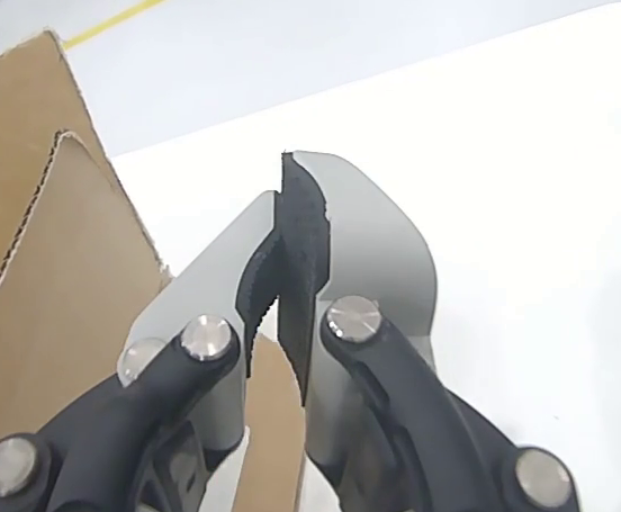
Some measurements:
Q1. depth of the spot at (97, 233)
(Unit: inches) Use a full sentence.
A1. The depth of the spot at (97, 233) is 7.0 inches.

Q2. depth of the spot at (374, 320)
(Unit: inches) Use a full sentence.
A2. The depth of the spot at (374, 320) is 3.5 inches.

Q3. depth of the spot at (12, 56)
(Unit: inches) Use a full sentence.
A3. The depth of the spot at (12, 56) is 9.0 inches.

